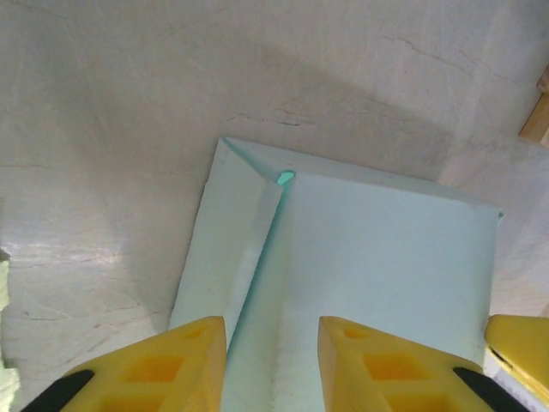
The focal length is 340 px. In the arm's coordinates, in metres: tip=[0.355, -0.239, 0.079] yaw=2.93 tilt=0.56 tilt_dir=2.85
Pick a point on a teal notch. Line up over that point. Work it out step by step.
Teal notch: pixel (285, 178)
Spot straight below the gripper: (256, 314)
Error right in the image ≈ 0.017 m
Error up in the image ≈ 0.037 m
Image right, in the arm's axes = (cos(yaw), sin(yaw)) = (cos(2.93), sin(2.93)) = (-0.978, 0.210)
Image up, in the arm's axes = (-sin(yaw), cos(yaw)) = (-0.210, -0.978)
Move = error right × image right + error up × image up = 0.017 × (-0.978, 0.210) + 0.037 × (-0.210, -0.978) = (-0.024, -0.033) m
Target = tip + move = (0.355, -0.239) + (-0.024, -0.033) = (0.331, -0.272) m
Length of the move = √((-0.024)² + (-0.033)²) = 0.041 m
Already lined up (within 0.02 m)? 0.041 ≥ 0.02, so no
